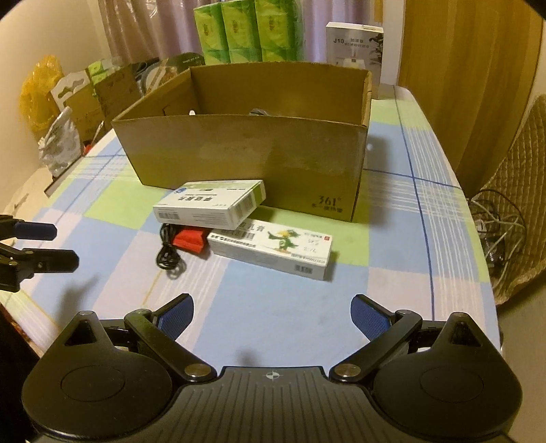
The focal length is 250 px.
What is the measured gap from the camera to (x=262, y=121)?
8.80 inches

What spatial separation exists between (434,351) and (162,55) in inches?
76.66

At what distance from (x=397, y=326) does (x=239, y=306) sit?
18.3 centimetres

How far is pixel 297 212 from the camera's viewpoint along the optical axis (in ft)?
1.024

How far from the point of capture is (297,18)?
39.2 cm

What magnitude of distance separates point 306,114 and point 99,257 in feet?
1.323

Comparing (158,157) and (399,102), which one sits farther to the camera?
(399,102)

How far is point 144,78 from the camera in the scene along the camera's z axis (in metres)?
0.532

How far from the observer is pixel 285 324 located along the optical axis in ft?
0.734

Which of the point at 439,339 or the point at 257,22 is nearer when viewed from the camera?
the point at 439,339

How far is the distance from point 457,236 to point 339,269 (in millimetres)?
174

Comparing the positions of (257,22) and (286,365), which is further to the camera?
(257,22)

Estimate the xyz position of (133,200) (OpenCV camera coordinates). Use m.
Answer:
(-0.221, -0.055, 0.358)

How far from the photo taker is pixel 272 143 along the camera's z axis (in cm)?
24.1

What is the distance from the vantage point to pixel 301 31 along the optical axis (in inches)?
16.79

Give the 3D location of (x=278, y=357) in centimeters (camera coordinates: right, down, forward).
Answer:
(0.5, 10.7, 20.4)

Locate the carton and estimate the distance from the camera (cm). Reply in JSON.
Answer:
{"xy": [246, 150], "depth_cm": 25.8}

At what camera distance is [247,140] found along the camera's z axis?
0.811 feet

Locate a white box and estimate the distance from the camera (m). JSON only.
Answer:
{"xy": [210, 203], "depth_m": 0.254}
